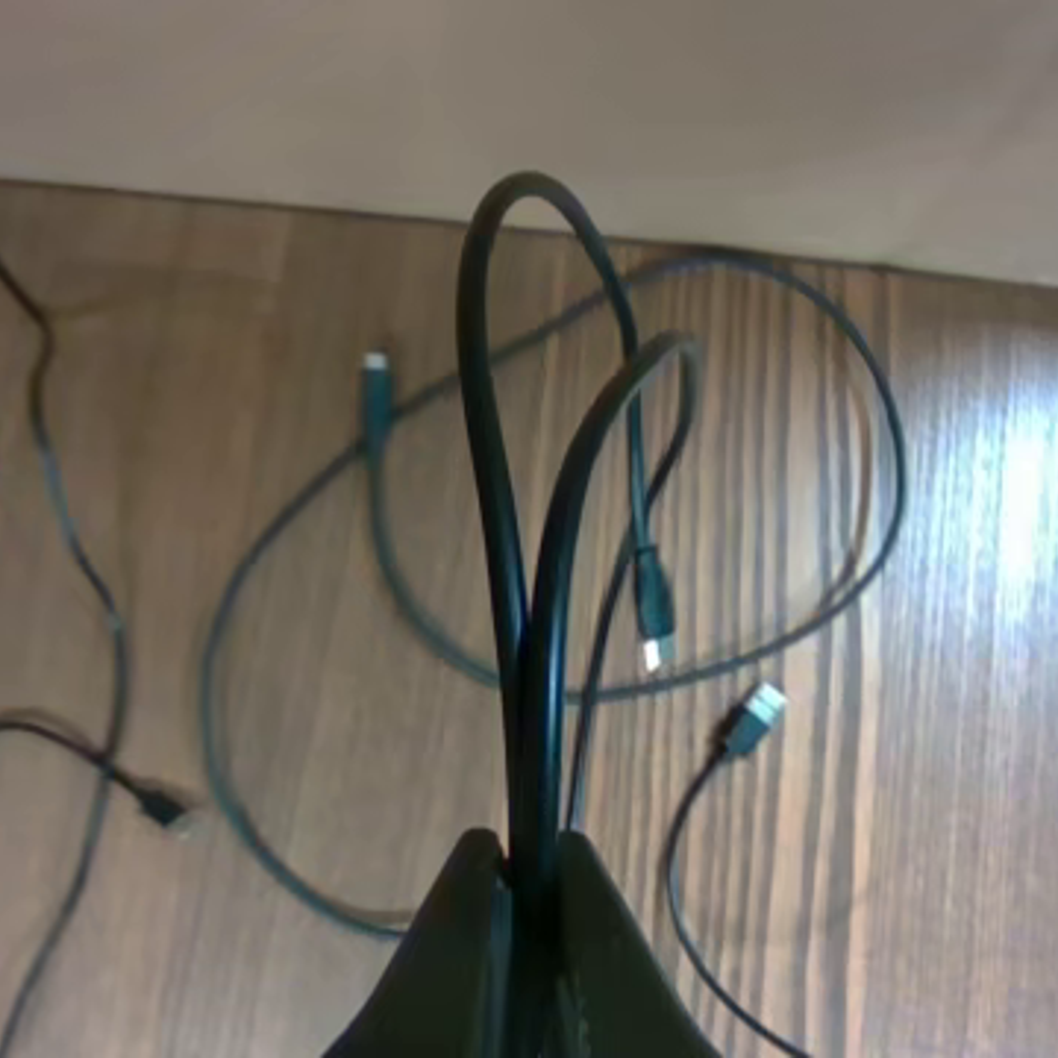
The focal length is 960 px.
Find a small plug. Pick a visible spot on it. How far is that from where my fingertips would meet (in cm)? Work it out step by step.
Where the fingertips would meet: at (526, 877), depth ≈ 9.5 cm
Small plug: at (650, 577), depth ≈ 38.5 cm
Ahead = object depth − fingertip depth = 38.5 − 9.5 = 29.0 cm
Right of the fingertips ≈ 5.0 cm
Down from the fingertips ≈ -1.5 cm
Straight-line distance = √(ahead² + right² + down²) = √(29.0² + 5.0² + (-1.5)²) = 29.5 cm
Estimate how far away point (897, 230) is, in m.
0.385
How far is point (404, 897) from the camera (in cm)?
36.9
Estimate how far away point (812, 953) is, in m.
0.365
